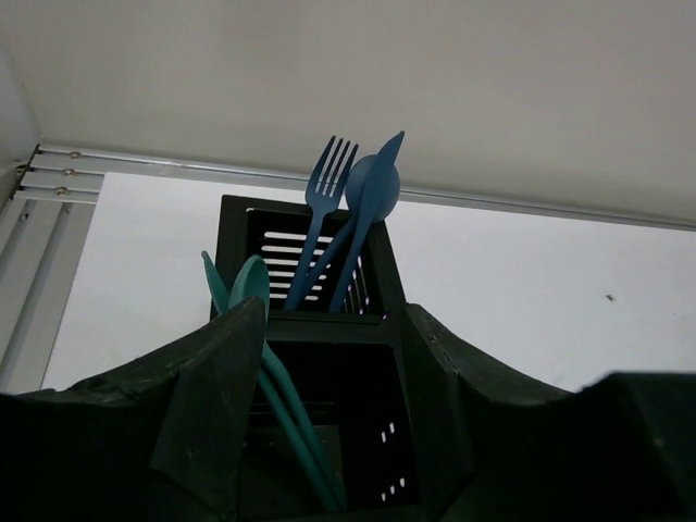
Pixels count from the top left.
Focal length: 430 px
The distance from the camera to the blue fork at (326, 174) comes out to 263 mm.
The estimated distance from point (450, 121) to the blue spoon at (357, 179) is 308 mm.
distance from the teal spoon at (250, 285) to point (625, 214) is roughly 729 mm
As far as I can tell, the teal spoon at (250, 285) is 175 mm from the camera.
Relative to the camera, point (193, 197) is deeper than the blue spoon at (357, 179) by 174 mm.
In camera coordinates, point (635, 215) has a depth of 705 mm.
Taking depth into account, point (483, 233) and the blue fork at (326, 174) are 329 mm apart.
